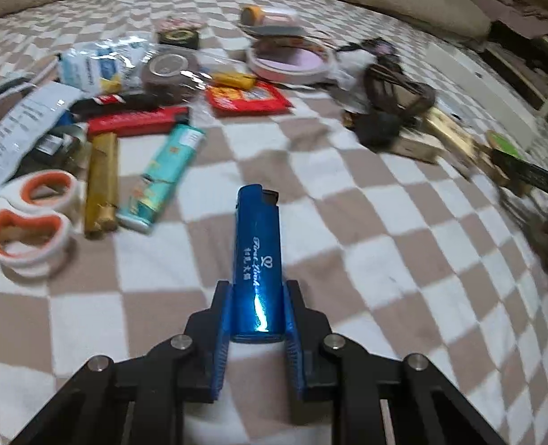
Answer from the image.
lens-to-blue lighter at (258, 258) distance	12 cm.
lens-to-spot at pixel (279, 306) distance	11 cm.
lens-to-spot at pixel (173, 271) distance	12 cm.
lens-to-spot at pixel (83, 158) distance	14 cm.
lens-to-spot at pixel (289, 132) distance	19 cm.
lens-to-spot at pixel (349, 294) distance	13 cm.
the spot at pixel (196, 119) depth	19 cm.
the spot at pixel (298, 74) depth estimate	23 cm.
